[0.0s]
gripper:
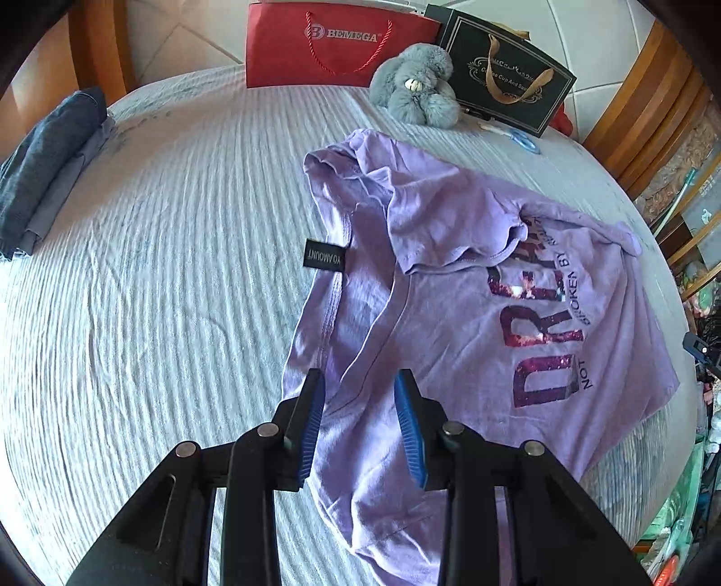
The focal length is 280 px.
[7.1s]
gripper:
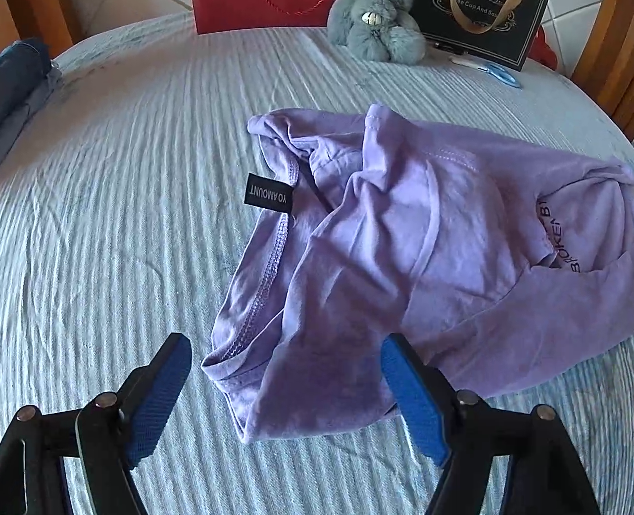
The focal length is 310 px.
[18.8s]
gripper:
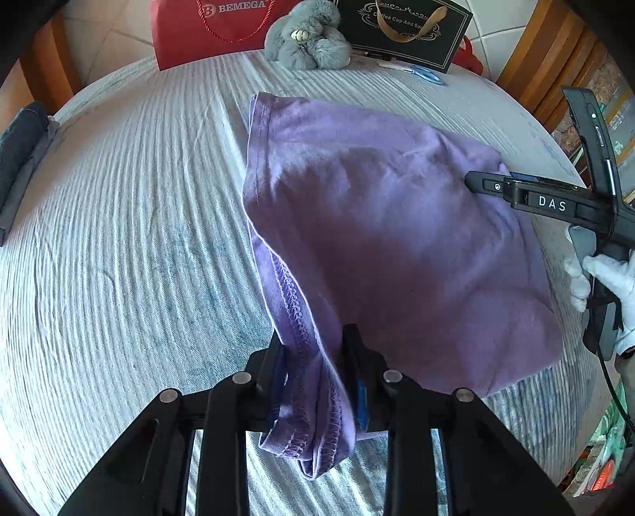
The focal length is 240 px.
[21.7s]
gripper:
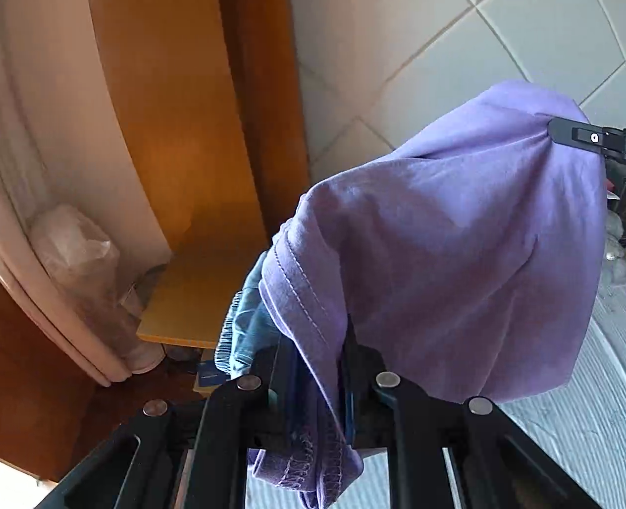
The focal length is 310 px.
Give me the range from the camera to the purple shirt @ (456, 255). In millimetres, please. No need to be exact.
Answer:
About 133 mm.
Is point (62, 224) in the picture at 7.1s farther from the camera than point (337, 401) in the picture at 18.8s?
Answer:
Yes.
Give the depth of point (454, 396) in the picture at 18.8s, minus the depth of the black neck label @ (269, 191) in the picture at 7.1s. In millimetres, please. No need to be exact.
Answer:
-96 mm.
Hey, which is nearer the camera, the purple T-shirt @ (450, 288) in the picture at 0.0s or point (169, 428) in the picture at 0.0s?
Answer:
Point (169, 428) in the picture at 0.0s.
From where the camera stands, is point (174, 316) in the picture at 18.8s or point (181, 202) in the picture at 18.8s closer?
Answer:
Point (174, 316) in the picture at 18.8s.
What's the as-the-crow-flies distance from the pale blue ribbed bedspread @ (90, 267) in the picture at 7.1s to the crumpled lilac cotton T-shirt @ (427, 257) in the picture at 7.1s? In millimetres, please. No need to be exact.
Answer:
About 197 mm.
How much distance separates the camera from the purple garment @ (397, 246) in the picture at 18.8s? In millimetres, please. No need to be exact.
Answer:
About 139 mm.
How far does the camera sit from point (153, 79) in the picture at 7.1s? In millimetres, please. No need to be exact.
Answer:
About 260 mm.
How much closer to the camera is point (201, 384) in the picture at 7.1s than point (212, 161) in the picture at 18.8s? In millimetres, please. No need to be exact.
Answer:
37 mm.
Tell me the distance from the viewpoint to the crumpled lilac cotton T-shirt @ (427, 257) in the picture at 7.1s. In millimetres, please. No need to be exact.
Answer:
About 148 mm.
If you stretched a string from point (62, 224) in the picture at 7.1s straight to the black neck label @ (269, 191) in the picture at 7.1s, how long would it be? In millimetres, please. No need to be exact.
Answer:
About 161 mm.
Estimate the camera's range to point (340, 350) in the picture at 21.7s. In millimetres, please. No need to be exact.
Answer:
About 99 mm.
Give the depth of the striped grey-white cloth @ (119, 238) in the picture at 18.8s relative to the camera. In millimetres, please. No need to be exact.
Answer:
About 138 mm.
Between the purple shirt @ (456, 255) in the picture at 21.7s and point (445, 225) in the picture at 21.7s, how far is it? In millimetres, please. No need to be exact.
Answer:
About 16 mm.
